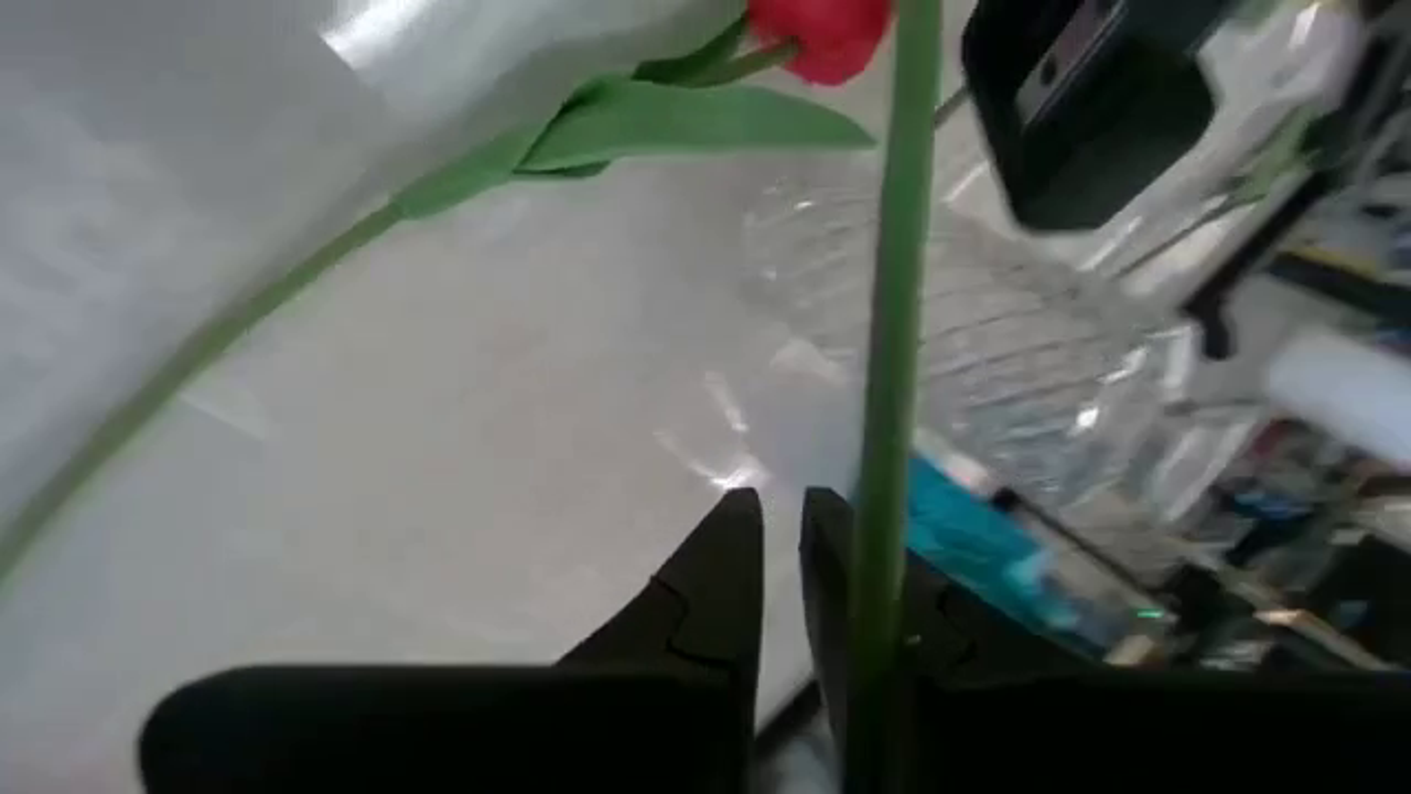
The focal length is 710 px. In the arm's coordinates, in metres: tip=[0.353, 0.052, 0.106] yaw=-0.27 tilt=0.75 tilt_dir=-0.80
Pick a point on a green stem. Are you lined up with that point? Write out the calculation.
Green stem: at (878, 552)
Going straight down, the gripper lands at: (479, 248)
Error right in the picture ~ -0.011 m, ignoring height (the point only appears right of the landing spot because of the viewpoint)
Error up in the picture ~ 0.024 m, ignoring height (the point only appears below the landing spot because of the viewpoint)
Picture right, in the arm's axes = (cos(yaw), sin(yaw)) = (cos(-0.27), sin(-0.27)) = (0.964, -0.267)
Picture up, in the arm's axes = (-sin(yaw), cos(yaw)) = (0.267, 0.964)
Move = error right * picture right + error up * picture up = -0.011 * (0.964, -0.267) + 0.024 * (0.267, 0.964) = (-0.004, 0.026) m
New position = tip + move = (0.353, 0.052) + (-0.004, 0.026) = (0.349, 0.078) m
Distance to move = sqrt((-0.004)**2 + 0.026**2) = 0.026 m
Lined up (within 0.02 m)? 0.026 >= 0.02, so no
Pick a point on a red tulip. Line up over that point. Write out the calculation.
Red tulip: at (834, 36)
Going straight down, the gripper lands at: (479, 248)
Error right in the picture ~ 0.080 m
Error up in the picture ~ 0.042 m
Picture right, in the arm's axes = (cos(yaw), sin(yaw)) = (cos(-0.27), sin(-0.27)) = (0.964, -0.267)
Picture up, in the arm's axes = (-sin(yaw), cos(yaw)) = (0.267, 0.964)
Move = error right * picture right + error up * picture up = 0.080 * (0.964, -0.267) + 0.042 * (0.267, 0.964) = (0.088, 0.019) m
New position = tip + move = (0.353, 0.052) + (0.088, 0.019) = (0.441, 0.071) m
Distance to move = sqrt(0.088**2 + 0.019**2) = 0.090 m
Lined up to begin with (within 0.02 m)? 0.090 >= 0.02, so no
